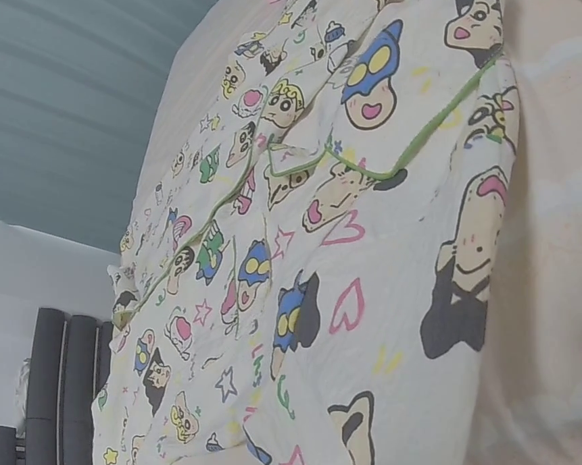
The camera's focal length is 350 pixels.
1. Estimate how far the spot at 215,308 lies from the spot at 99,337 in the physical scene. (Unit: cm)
194.6 cm.
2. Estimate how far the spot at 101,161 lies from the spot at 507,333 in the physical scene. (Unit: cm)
210.9 cm.
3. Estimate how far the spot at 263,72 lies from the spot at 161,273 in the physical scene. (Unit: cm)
25.2 cm.
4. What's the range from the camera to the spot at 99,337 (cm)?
186.7 cm.
